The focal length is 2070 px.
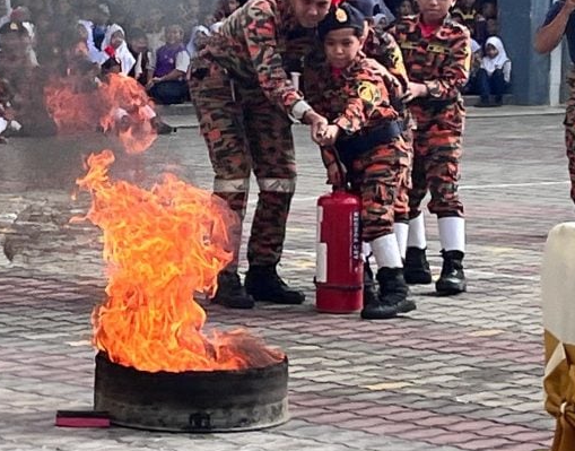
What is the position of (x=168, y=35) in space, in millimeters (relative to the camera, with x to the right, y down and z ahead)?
(-867, -1387, 15173)

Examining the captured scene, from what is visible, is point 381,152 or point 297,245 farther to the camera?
point 297,245

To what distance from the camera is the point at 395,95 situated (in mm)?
10380

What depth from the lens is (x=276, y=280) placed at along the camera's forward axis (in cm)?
1067

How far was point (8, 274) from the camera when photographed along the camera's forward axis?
11.4 m

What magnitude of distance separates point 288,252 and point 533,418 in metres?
4.77

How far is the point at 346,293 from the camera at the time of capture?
404 inches

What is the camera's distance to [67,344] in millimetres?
9257

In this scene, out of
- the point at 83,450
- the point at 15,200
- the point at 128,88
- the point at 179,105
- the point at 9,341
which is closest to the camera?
the point at 83,450

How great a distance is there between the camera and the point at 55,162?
12179mm

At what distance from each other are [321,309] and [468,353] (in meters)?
1.25

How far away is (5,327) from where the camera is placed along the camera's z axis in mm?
9664

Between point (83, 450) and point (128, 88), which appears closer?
point (83, 450)

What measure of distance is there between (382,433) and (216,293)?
309 centimetres

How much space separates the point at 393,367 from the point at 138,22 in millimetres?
6082

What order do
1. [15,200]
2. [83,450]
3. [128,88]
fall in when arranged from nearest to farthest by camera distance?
[83,450]
[128,88]
[15,200]

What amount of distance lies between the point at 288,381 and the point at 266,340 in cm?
125

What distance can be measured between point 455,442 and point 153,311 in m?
1.22

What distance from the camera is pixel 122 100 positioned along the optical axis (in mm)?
11145

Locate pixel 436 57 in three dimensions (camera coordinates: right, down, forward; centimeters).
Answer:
(80, -90, 1108)

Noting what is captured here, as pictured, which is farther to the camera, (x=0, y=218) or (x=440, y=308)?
(x=0, y=218)

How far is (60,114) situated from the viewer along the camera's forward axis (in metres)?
11.7

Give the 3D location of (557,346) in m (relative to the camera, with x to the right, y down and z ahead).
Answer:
(0.53, 0.24, 4.08)
